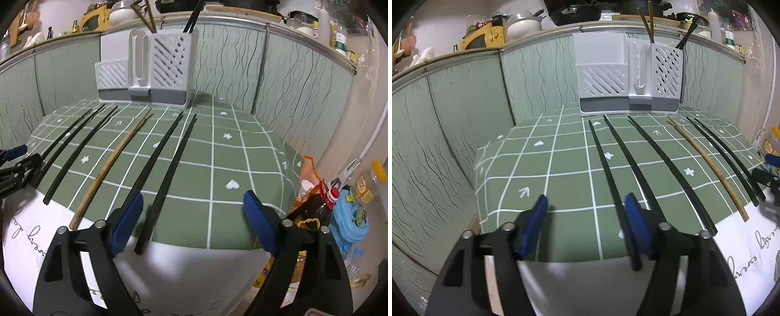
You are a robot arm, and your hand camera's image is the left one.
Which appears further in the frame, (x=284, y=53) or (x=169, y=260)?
(x=284, y=53)

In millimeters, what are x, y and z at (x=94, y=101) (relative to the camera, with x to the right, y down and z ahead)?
(-288, -159, 344)

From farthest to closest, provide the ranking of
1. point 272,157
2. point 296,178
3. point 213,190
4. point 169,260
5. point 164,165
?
point 296,178 > point 272,157 > point 164,165 > point 213,190 > point 169,260

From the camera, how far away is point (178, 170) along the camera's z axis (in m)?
0.169

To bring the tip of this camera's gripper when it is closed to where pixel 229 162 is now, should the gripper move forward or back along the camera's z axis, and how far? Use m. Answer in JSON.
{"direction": "forward", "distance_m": 0.058}

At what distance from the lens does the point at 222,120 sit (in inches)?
11.01

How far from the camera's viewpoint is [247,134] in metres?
0.244

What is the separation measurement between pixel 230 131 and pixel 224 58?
0.426 metres

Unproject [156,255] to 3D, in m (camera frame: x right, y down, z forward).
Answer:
(-0.029, 0.078, 0.096)

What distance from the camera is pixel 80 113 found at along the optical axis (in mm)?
278

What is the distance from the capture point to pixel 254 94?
0.534 metres

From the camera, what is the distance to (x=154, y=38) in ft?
0.705

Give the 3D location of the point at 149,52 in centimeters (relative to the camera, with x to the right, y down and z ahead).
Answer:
(-8.7, -20.7, 23.8)

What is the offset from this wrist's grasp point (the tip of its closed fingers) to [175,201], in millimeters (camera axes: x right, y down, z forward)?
(-18, 7, 9)

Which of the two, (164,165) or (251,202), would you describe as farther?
(164,165)

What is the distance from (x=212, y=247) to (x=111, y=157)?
0.154 m

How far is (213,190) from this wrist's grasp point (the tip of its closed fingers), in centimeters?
2.9

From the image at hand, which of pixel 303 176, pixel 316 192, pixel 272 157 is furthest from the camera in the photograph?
pixel 303 176

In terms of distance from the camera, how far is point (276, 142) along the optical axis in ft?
0.726

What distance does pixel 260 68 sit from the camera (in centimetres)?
45.6

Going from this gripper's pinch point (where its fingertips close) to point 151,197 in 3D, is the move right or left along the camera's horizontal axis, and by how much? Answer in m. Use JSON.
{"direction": "left", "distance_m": 0.041}

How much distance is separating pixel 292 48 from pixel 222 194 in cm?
58.7

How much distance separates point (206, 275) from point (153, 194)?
8.9cm

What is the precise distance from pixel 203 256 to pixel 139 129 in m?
0.202

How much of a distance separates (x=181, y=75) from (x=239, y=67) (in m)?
0.364

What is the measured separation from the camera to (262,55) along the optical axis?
42.6cm

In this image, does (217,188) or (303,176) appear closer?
(217,188)
